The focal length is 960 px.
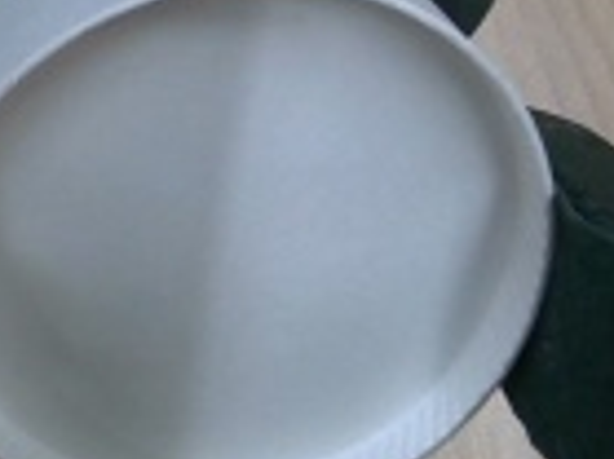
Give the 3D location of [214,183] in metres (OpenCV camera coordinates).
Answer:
(-0.008, -0.004, 0.077)

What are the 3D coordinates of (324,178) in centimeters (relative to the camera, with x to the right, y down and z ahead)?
(0.1, -0.4, 7.9)

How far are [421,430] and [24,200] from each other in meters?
0.040

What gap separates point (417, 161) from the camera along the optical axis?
8.0 centimetres

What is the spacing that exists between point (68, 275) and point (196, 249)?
0.035ft

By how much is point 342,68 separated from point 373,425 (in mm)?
34

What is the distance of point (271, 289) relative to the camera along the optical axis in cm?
8.2

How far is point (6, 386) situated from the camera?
0.265 feet

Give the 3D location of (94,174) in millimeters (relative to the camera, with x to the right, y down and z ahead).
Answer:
(-17, -4, 74)

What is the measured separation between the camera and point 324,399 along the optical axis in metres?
0.088

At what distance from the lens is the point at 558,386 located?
0.089 meters

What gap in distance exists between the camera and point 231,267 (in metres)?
0.080

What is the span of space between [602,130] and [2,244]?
152 mm

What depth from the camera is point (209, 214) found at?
0.078 meters

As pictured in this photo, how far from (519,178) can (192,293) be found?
0.028 meters

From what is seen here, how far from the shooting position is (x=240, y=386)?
0.086 meters

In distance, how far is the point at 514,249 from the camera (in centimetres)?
8.6

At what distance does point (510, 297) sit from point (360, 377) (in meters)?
0.014
